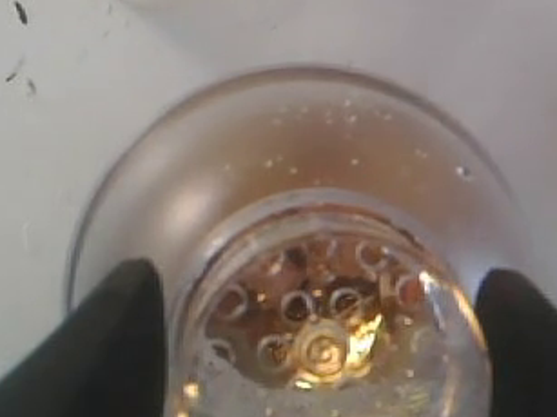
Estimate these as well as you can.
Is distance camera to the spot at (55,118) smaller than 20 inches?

yes

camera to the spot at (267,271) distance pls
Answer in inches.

4.3 inches

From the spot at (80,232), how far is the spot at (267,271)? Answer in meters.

0.210 meters

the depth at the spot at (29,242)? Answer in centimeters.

32.5 centimeters

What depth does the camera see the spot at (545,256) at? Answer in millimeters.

313 millimeters

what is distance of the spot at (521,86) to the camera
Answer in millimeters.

311 millimeters

